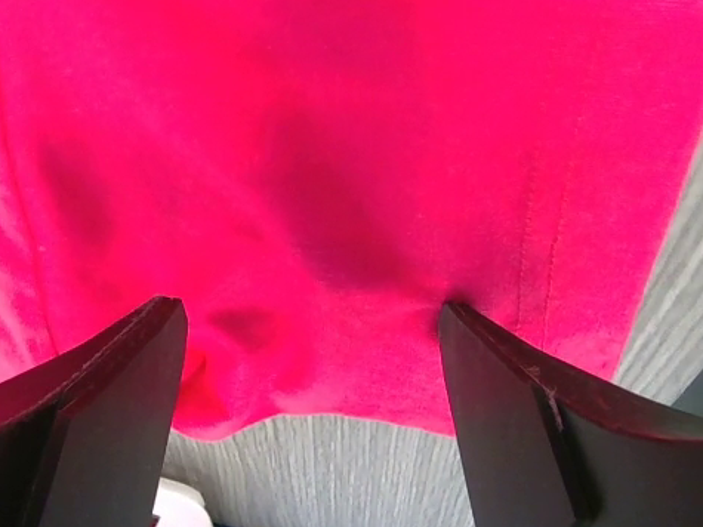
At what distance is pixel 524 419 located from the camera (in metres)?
0.089

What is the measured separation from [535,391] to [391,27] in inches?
2.41

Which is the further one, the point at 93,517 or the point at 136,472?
the point at 136,472

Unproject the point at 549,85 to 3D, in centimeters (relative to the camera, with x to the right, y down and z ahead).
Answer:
(3.3, -3.0, 9.7)

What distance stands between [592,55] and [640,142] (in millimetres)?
19

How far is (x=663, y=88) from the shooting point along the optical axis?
0.095 m

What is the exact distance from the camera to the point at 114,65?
0.352 feet

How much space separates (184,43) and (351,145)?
0.036 metres

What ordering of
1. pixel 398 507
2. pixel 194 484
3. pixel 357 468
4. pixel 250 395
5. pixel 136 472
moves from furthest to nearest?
1. pixel 194 484
2. pixel 398 507
3. pixel 357 468
4. pixel 250 395
5. pixel 136 472

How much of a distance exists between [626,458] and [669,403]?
119mm

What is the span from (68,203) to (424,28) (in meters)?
0.093

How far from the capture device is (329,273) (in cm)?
13.4

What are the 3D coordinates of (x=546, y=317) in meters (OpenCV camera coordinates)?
(0.044, 0.012, 0.134)

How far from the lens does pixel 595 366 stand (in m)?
0.144

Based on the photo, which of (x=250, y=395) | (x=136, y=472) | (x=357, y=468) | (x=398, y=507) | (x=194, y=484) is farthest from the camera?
(x=194, y=484)

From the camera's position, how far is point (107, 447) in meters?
0.091

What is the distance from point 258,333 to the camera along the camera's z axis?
0.506 feet

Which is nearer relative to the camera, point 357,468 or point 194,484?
point 357,468

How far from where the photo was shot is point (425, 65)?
9.8 cm

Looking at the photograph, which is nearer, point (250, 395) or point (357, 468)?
point (250, 395)

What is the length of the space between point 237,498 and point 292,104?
23.3 centimetres

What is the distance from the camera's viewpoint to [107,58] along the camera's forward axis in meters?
0.106

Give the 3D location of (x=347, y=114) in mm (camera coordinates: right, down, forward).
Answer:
(-1, -28, 106)
